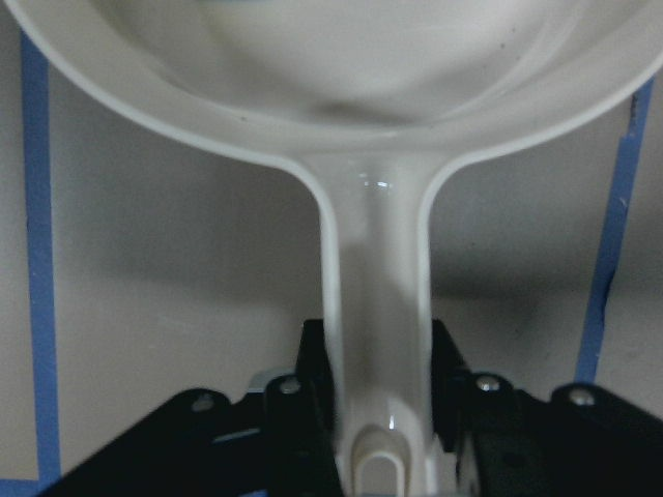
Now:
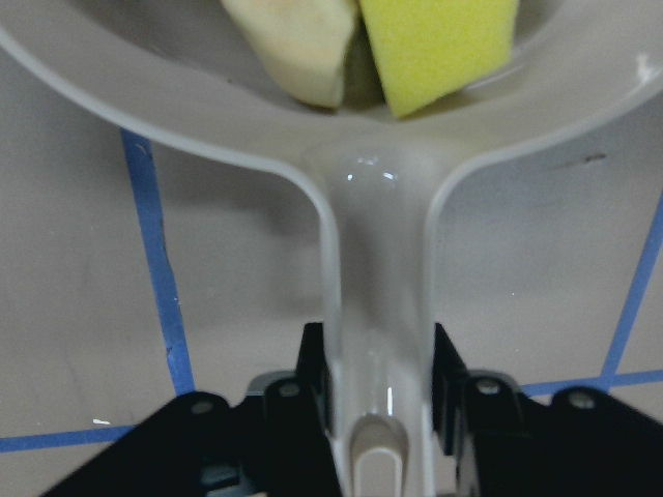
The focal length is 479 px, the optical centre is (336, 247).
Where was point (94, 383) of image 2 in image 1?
hidden
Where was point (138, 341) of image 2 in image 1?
hidden
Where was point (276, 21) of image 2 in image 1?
out of view
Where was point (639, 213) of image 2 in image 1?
out of view
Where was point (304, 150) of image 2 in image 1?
moved
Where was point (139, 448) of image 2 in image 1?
on the gripper
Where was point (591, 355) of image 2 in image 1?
out of view
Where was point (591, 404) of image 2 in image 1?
on the gripper
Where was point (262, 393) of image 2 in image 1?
on the gripper
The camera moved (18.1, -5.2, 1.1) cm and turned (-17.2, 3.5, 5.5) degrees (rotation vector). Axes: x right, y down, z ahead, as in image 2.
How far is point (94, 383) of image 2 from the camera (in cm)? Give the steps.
In image 1: hidden, so can't triangulate
Depth: about 22.2 cm
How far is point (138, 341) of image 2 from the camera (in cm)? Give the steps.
In image 1: hidden, so can't triangulate
Depth: about 21.7 cm
